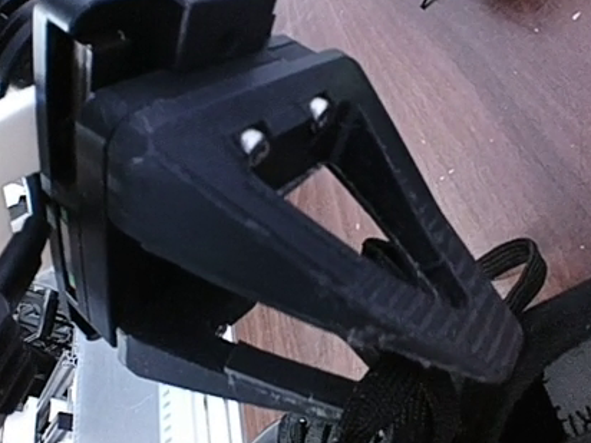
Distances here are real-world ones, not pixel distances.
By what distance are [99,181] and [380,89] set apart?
0.232 meters

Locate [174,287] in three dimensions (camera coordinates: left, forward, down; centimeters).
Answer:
(3.0, 11.8, 1.6)

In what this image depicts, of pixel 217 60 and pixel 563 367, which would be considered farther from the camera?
pixel 563 367

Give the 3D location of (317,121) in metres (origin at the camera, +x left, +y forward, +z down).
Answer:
(-0.005, 0.103, -0.021)

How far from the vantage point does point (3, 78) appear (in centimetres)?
11.1

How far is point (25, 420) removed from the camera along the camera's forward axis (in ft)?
2.814

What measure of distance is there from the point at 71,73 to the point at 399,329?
74mm

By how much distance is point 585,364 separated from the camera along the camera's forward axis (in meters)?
0.118

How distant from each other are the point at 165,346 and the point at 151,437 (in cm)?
35.1

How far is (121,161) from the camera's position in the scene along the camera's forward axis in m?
0.074

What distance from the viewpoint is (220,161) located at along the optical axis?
0.078 metres

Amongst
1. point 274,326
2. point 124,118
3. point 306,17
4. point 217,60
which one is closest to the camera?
point 124,118

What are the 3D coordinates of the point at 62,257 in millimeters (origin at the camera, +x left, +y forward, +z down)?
(59, 113, 9)

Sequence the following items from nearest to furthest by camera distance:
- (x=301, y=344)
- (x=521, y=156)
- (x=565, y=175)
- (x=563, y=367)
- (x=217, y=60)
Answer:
(x=217, y=60)
(x=563, y=367)
(x=565, y=175)
(x=521, y=156)
(x=301, y=344)

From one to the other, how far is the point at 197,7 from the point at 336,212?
204mm

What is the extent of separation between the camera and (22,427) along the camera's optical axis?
0.840 meters

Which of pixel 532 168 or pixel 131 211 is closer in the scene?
pixel 131 211

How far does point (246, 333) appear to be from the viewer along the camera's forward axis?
32.6cm

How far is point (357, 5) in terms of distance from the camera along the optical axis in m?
0.341

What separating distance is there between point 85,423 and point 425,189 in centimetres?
67.0

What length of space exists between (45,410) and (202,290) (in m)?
0.894

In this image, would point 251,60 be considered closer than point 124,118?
No

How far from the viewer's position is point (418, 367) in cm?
10.0
